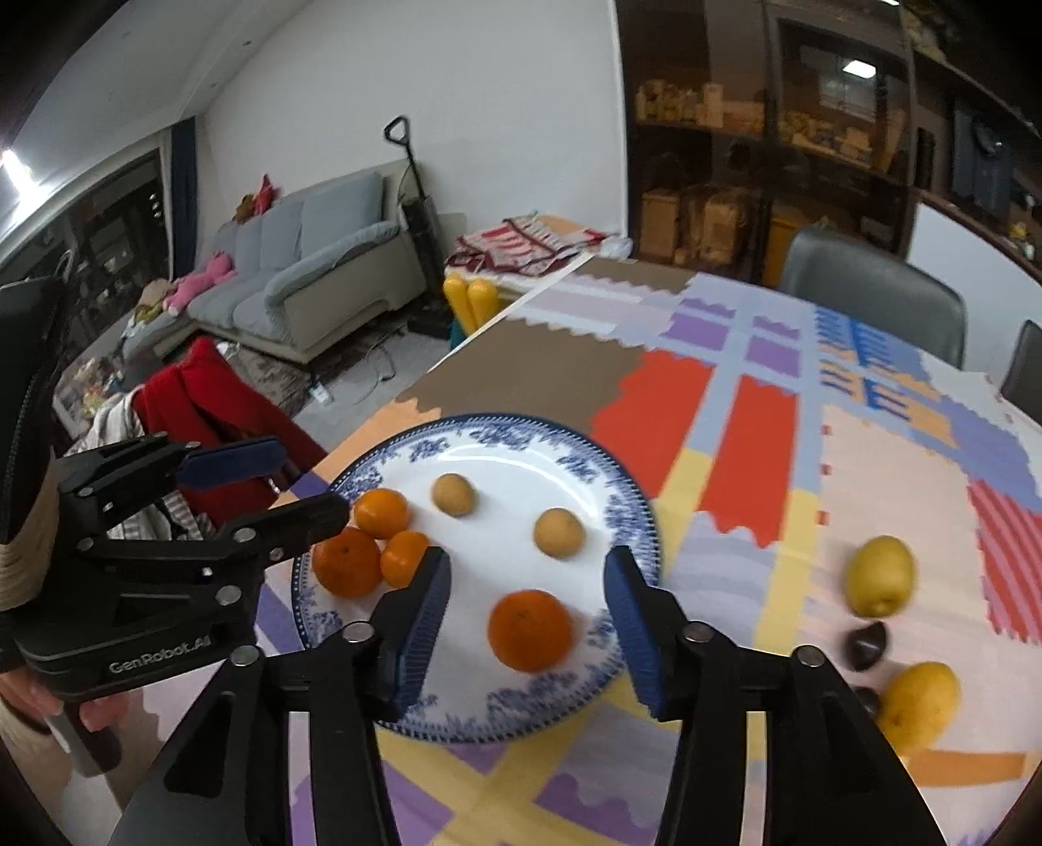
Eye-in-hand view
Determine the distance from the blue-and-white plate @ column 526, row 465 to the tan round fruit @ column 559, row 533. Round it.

7 cm

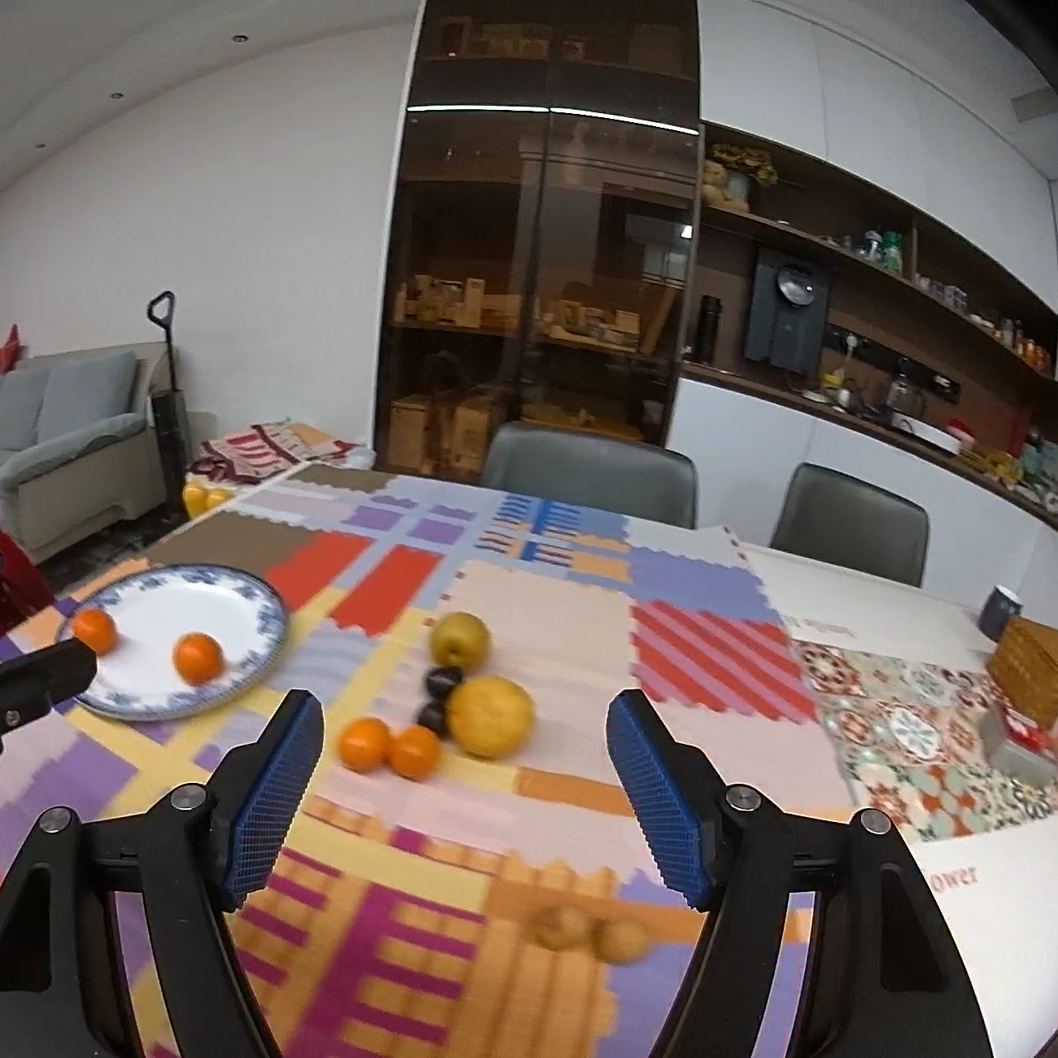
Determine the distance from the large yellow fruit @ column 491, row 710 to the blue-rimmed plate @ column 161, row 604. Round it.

32 cm

